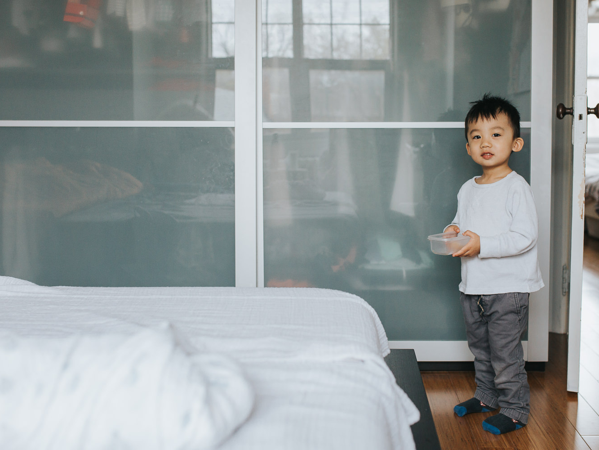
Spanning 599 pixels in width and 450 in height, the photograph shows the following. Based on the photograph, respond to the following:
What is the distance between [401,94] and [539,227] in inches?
31.5

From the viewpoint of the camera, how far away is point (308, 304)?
135 cm

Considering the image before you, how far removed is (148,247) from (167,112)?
1.90 ft

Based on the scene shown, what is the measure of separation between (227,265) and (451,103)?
46.2 inches

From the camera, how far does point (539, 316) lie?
2170mm

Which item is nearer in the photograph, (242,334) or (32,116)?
(242,334)

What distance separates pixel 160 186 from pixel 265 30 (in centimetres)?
79

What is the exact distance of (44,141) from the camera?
220cm

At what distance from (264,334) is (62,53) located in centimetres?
169

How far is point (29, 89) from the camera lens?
2.17 meters

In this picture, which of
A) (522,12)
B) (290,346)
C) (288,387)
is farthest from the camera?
(522,12)

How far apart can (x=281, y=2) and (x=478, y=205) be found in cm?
116

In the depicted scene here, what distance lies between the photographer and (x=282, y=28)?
2139 millimetres

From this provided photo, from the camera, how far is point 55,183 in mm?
2212

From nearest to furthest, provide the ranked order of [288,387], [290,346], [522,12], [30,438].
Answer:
[30,438] → [288,387] → [290,346] → [522,12]

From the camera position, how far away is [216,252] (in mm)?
2237

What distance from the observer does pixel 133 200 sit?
86.8 inches

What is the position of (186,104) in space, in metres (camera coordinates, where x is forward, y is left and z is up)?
(2.16, 0.47, 0.50)

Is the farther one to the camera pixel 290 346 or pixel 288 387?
pixel 290 346

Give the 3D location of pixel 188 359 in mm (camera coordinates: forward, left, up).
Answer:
(744, 160, -193)

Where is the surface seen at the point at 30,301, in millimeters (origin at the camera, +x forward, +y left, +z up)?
(1382, 712, -203)

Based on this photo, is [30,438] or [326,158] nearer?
[30,438]

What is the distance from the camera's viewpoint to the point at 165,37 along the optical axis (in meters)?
2.15
